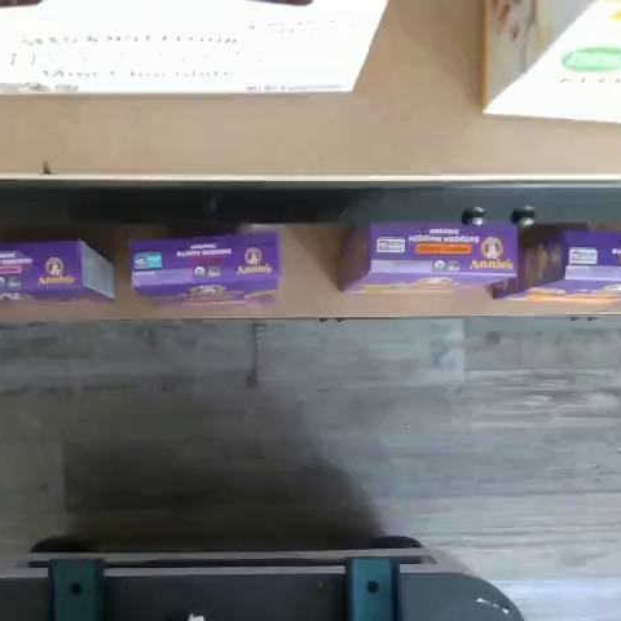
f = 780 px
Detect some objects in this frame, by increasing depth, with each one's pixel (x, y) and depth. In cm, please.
1. purple Annie's box: [232, 268]; 71.5 cm
2. purple Annie's box: [382, 258]; 71.6 cm

